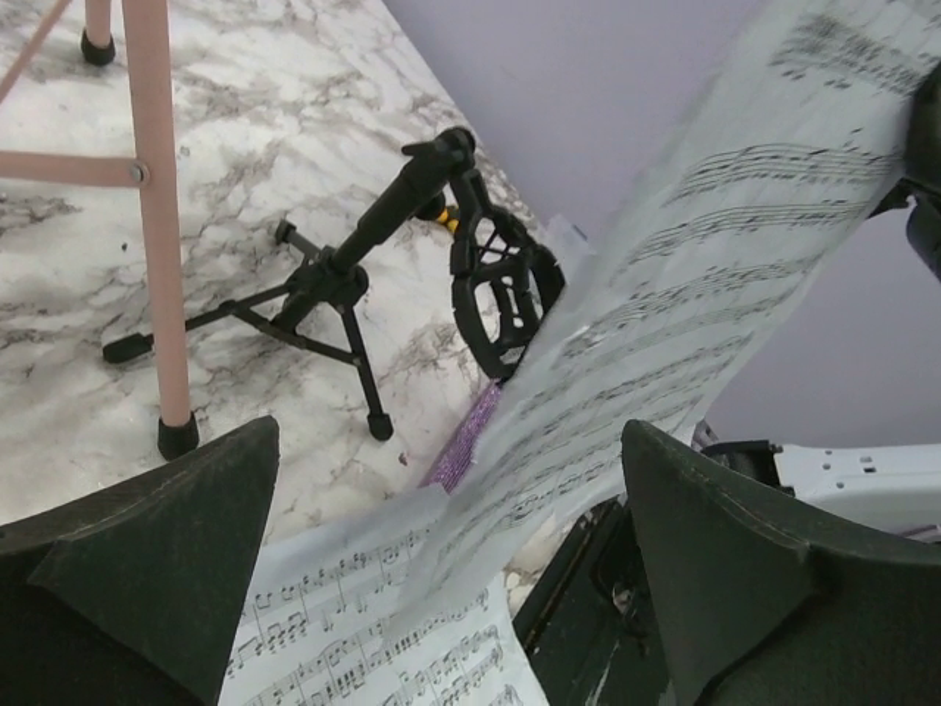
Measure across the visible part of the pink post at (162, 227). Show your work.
Actual size ≈ 1.3 cm
Opposite edges: (143, 229), (178, 226)
Size in the image = √((178 - 143)² + (229 - 226)²) = 35 px
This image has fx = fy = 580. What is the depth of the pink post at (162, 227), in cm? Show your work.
Distance from the camera = focal length × actual size / size in the image = 580 × 1.3 / 35 = 21.5 cm
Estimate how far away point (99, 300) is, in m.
0.322
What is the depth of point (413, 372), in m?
0.472
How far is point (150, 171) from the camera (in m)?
0.215
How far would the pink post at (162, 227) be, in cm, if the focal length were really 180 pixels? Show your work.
Distance from the camera = focal length × actual size / size in the image = 180 × 1.3 / 35 = 6.7 cm
